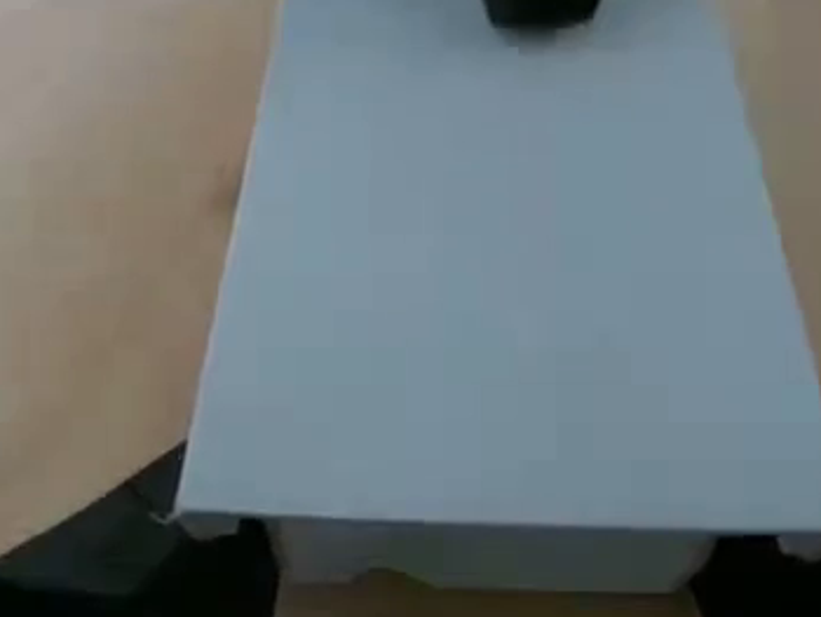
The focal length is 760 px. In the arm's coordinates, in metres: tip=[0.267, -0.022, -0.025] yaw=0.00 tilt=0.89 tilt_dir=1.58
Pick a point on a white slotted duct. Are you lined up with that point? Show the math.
White slotted duct: at (512, 306)
Spot straight below the gripper: (482, 420)
Offset right in the image: about 0.001 m
Offset up in the image: about -0.001 m
Image right, in the arm's axes = (cos(yaw), sin(yaw)) = (cos(0.00), sin(0.00)) = (1.000, 0.000)
Image up, in the arm's axes = (-sin(yaw), cos(yaw)) = (0.000, 1.000)
Move = offset right * image right + offset up * image up = 0.001 * (1.000, 0.000) + (-0.001) * (0.000, 1.000) = (0.001, -0.001) m
Goal = tip + move = (0.267, -0.022) + (0.001, -0.001) = (0.268, -0.023) m
Distance to move = sqrt(0.001^2 + (-0.001)^2) = 0.001 m
Lined up (within 0.02 m)? 0.001 < 0.02, so yes
